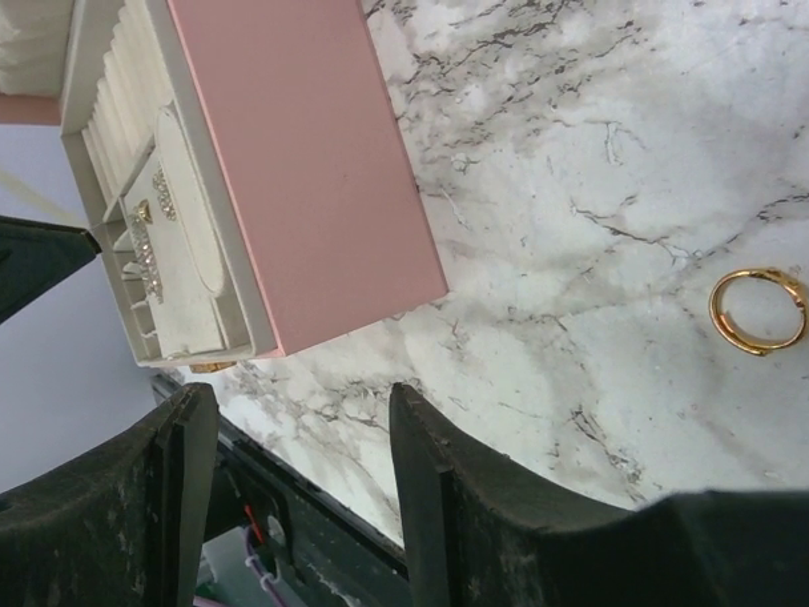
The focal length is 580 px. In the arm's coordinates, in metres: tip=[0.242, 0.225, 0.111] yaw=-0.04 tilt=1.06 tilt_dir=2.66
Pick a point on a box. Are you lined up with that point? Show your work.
Box: at (300, 160)
Going straight down, the gripper lands at: (551, 306)
Error right in the picture ≈ -0.074 m
Error up in the picture ≈ 0.042 m
Picture right, in the arm's axes = (cos(yaw), sin(yaw)) = (cos(-0.04), sin(-0.04)) = (0.999, -0.040)
Picture up, in the arm's axes = (-sin(yaw), cos(yaw)) = (0.040, 0.999)
Move = error right * picture right + error up * picture up = -0.074 * (0.999, -0.040) + 0.042 * (0.040, 0.999) = (-0.072, 0.045) m
Goal = tip + move = (0.242, 0.225) + (-0.072, 0.045) = (0.170, 0.270) m
Length of the move = sqrt((-0.072)^2 + 0.045^2) = 0.085 m
Lined up (within 0.02 m)? 0.085 >= 0.02, so no
